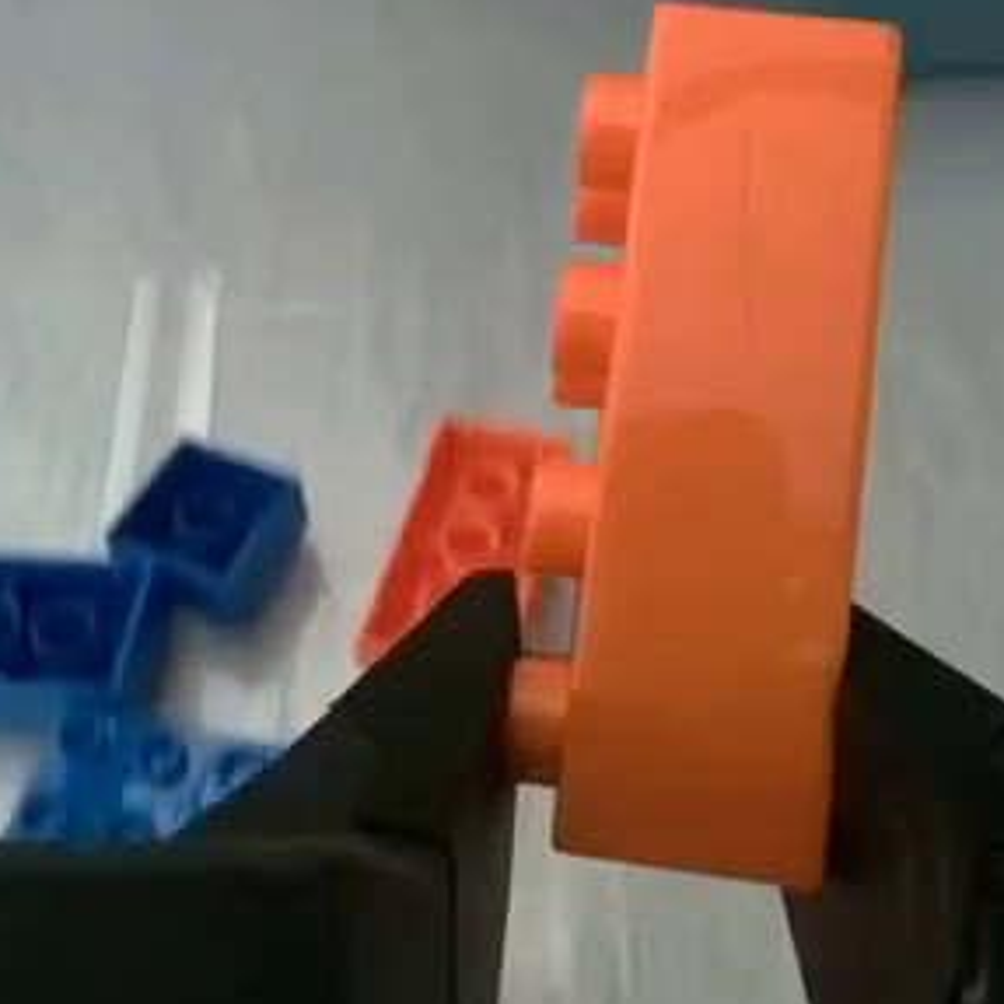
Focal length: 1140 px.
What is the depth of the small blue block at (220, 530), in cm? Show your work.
True size ≈ 3.6 cm
Opposite edges: (149, 483), (286, 574)
Size in the image = √((286 − 149)² + (574 − 483)²) = 164 px
Depth = focal length × true size / size in the image = 1140 × 3.6 / 164 = 25.0 cm
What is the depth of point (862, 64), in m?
0.086
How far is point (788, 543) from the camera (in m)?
0.083
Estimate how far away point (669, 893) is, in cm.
22.2
